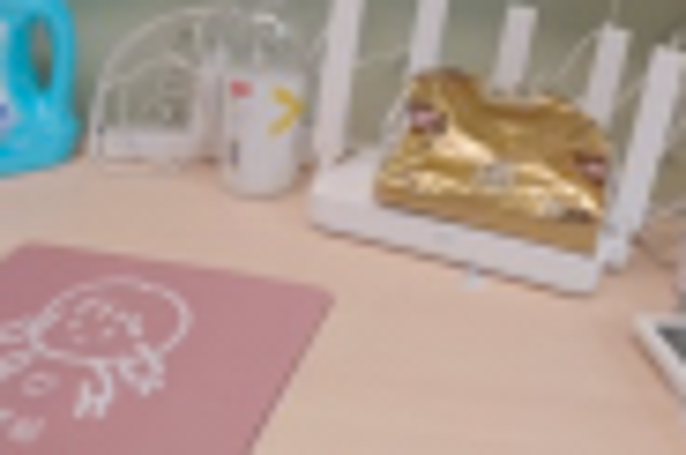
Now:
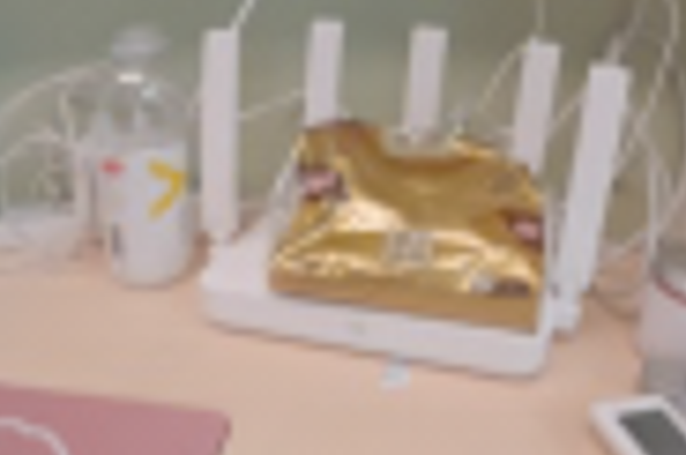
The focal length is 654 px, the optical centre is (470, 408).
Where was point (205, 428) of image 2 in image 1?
[312, 299]
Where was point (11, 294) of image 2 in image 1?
[125, 192]
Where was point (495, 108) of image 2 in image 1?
[571, 80]
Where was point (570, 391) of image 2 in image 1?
[617, 310]
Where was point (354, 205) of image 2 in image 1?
[451, 138]
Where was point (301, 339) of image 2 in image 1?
[394, 246]
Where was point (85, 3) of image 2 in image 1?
out of view
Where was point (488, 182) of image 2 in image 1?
[564, 130]
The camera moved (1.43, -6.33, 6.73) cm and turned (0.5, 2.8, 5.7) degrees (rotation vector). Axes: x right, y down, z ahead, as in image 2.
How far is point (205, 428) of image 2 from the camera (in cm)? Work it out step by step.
Same point in image 1: (312, 299)
Lens distortion: too large to triangulate
Depth by eye ≈ 32.2 cm
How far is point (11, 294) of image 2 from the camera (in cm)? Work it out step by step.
Same point in image 1: (125, 192)
Lens distortion: too large to triangulate
Depth by eye ≈ 40.4 cm
